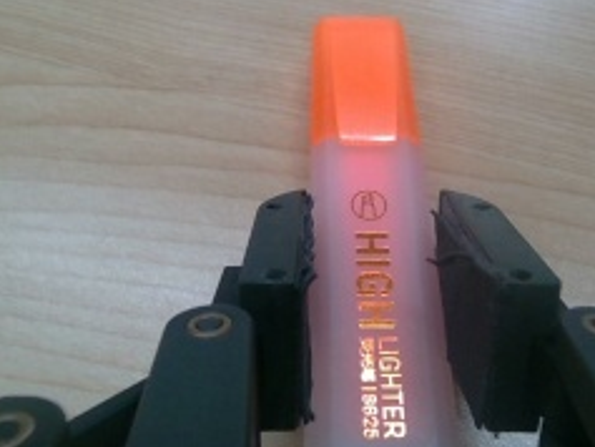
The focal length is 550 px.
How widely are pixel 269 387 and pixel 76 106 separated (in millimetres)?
99

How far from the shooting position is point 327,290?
0.09 m

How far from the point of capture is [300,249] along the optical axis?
82mm

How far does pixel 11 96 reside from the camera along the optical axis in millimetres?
144

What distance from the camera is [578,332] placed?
66 mm

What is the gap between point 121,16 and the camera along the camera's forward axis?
15.8cm

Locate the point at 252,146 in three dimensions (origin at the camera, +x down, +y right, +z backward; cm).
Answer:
(-1.9, -1.1, -13.4)

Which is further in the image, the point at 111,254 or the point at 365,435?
the point at 111,254

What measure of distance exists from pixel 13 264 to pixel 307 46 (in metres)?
0.09

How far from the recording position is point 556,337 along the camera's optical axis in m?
0.07

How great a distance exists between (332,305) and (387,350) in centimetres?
1.1

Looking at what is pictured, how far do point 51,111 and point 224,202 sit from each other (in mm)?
54

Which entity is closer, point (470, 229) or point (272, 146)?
point (470, 229)

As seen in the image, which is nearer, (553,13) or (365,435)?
(365,435)

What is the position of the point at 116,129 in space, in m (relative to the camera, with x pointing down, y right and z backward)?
(-0.024, -0.045, -0.138)

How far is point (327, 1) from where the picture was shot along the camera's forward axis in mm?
159

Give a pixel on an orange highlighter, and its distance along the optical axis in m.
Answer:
(367, 156), 0.099 m

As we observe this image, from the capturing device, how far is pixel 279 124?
0.14m
